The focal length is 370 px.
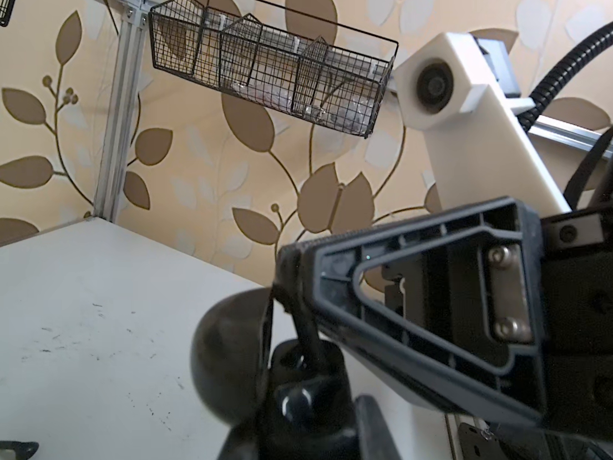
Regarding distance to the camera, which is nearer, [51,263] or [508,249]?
[508,249]

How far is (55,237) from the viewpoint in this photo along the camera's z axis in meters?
0.65

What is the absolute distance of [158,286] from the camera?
607 mm

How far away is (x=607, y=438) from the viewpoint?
100mm

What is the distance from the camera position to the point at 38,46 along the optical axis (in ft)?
1.82

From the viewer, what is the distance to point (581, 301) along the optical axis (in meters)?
0.11

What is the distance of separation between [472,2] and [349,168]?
328 millimetres

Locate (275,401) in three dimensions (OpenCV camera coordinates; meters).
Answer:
(-0.007, 0.035, 0.083)

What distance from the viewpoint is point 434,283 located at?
13.5 cm

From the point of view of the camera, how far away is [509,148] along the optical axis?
14.6cm

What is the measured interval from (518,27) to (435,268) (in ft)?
2.06

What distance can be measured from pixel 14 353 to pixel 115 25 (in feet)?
1.80

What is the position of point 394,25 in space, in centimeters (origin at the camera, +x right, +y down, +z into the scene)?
(15.2, -33.0, 62.1)

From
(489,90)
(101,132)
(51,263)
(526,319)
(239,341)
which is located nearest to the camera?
(239,341)

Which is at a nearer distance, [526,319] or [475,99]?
[526,319]

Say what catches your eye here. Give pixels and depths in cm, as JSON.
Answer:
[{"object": "black earbud", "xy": [24, 451], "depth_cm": 32.3}, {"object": "open black charging case", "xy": [231, 363], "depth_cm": 8.6}, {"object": "table", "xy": [9, 334], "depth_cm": 43.4}]

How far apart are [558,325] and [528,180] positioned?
0.178 feet

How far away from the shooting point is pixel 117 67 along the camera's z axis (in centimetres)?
71.5
